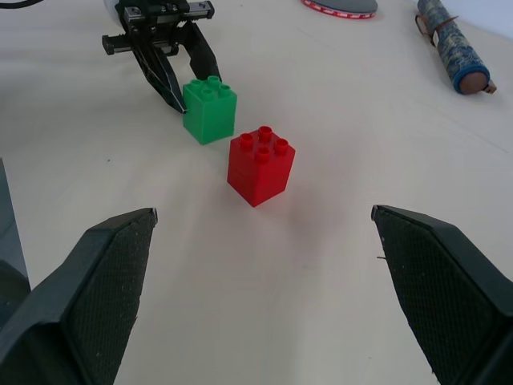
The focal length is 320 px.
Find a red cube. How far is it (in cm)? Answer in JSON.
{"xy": [260, 160], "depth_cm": 19.9}
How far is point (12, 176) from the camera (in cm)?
21.4
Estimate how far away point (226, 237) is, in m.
0.200
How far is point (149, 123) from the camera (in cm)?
27.0
